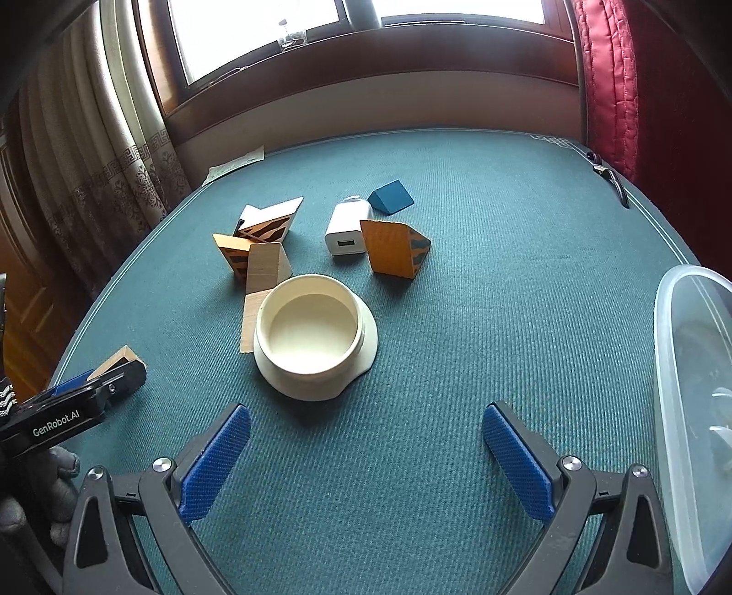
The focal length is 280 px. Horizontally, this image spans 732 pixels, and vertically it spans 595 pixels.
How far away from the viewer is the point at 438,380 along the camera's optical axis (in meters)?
0.129

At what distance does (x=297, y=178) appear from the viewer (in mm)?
343

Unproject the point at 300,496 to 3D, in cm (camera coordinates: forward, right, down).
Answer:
(10.4, -2.9, 7.6)

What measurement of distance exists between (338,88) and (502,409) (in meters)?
0.626

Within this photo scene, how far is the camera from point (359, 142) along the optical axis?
41.3cm

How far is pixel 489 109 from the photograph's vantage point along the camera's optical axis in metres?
0.403

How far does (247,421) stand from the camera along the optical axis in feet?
0.376

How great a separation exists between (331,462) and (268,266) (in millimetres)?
137

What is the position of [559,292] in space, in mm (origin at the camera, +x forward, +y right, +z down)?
(145, 118, -18)

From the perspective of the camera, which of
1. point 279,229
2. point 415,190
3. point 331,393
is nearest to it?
point 331,393

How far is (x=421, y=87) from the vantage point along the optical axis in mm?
404

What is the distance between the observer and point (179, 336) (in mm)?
185

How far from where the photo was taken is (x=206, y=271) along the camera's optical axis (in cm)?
23.5

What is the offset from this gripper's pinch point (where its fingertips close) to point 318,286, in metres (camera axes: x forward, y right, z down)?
(0.011, -0.026, -0.055)

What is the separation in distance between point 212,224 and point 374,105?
1.339 feet

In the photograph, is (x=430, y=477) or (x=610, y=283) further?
(x=610, y=283)

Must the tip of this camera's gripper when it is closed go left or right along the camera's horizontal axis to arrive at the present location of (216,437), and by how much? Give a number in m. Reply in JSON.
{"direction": "left", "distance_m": 0.056}

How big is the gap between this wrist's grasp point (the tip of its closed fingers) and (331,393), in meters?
0.019

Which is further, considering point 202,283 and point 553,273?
point 202,283

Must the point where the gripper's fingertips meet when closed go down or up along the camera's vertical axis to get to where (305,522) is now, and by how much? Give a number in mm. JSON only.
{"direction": "down", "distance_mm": 48}

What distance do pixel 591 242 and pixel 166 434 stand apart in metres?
0.335

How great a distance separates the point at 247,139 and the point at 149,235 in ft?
1.153

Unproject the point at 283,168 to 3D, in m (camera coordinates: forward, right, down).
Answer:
(0.394, -0.137, -0.249)

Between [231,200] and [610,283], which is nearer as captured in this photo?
[610,283]

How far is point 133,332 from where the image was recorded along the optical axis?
8.05 inches

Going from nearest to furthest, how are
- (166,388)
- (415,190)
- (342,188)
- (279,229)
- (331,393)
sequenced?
(331,393) < (166,388) < (279,229) < (415,190) < (342,188)

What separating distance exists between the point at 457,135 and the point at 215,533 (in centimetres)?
54.7
